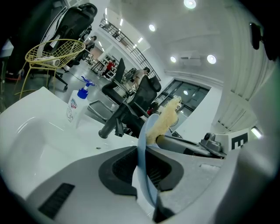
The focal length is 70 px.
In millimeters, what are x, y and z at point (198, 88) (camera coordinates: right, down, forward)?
(4102, -1716, 3511)

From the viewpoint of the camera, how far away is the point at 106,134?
25.7cm

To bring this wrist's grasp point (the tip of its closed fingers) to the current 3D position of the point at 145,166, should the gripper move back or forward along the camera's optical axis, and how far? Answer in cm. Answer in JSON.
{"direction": "back", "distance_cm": 2.8}

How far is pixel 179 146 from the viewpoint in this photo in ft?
0.34

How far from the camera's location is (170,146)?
0.11 m

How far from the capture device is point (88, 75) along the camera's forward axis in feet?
6.54

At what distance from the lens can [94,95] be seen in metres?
1.38

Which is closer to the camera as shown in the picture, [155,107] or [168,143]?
[168,143]

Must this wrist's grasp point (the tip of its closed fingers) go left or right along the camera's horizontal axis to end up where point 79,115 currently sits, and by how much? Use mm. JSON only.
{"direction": "left", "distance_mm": 191}

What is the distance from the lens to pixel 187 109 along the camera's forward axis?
354.0 cm

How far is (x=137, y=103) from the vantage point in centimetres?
93.7

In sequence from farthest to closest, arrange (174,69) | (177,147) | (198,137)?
(174,69) → (198,137) → (177,147)

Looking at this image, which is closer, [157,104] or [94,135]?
[94,135]

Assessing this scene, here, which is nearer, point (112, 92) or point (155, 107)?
point (112, 92)

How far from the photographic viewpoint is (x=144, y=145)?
9.7 centimetres

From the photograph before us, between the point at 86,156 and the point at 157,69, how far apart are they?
6.76m

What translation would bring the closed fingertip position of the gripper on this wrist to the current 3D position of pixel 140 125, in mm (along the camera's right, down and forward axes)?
(12, 105, 719)

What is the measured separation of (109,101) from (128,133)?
1263 millimetres

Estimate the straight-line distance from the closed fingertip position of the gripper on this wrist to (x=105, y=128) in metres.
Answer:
0.21

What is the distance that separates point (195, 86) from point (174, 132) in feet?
12.46

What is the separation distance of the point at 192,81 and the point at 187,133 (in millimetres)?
3618

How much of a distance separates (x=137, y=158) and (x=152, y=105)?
498.6cm

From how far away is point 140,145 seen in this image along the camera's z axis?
0.10 meters

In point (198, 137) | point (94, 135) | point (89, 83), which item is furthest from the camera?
point (198, 137)

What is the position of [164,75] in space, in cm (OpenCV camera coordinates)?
(249.8, -365.7, 570.9)

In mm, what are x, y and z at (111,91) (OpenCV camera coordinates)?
(-489, -390, 1106)

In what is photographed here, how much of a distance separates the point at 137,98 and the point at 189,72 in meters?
5.35
